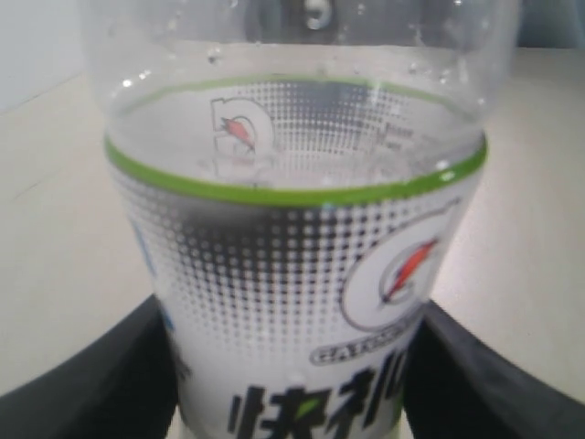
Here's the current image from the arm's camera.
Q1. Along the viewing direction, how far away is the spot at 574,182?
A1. around 306 mm

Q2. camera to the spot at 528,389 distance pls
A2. around 73 mm

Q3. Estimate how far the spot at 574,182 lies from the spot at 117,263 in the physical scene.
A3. around 296 mm

